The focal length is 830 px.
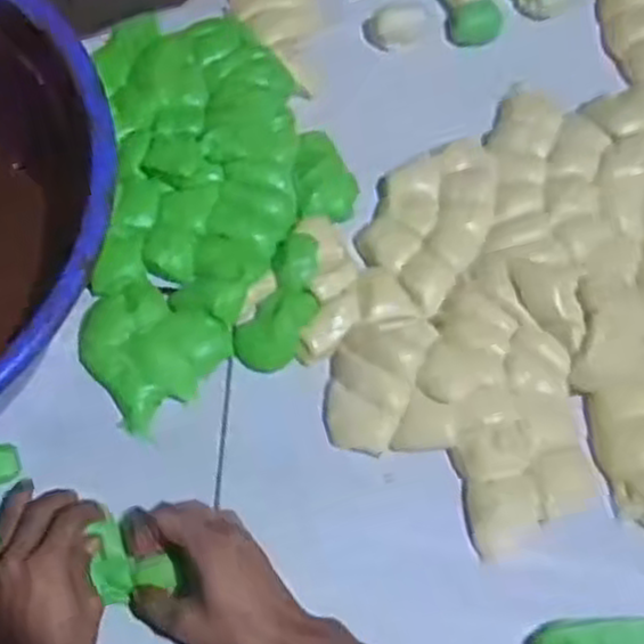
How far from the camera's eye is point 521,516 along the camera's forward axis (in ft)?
1.932

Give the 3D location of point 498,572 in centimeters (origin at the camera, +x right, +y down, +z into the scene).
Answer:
(11.9, 17.3, 57.8)

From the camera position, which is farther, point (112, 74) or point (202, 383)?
point (112, 74)

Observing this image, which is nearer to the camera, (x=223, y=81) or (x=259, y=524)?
(x=259, y=524)

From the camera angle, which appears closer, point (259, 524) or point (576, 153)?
point (259, 524)

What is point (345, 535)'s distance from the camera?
58.2 centimetres

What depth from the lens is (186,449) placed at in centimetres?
59.3

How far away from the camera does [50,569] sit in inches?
18.51

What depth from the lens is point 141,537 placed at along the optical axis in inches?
20.75

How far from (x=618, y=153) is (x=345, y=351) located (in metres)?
0.269

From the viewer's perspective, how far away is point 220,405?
0.609 meters

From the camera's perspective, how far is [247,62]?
0.729 meters

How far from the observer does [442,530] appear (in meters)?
0.586

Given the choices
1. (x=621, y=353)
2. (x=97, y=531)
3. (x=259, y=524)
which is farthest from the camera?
(x=621, y=353)

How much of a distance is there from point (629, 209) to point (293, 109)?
27.6 centimetres

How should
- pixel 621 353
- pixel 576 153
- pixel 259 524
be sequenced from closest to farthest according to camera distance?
pixel 259 524 < pixel 621 353 < pixel 576 153

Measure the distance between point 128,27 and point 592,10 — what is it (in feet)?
1.301

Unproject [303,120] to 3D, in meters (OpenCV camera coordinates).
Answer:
(-0.020, -0.164, 0.733)

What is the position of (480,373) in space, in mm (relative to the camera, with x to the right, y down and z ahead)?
(109, 40, 621)

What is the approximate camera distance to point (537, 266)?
654 mm

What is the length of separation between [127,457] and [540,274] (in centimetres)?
32.9

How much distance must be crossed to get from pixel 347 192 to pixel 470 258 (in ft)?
0.369

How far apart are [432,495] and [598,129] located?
0.328m
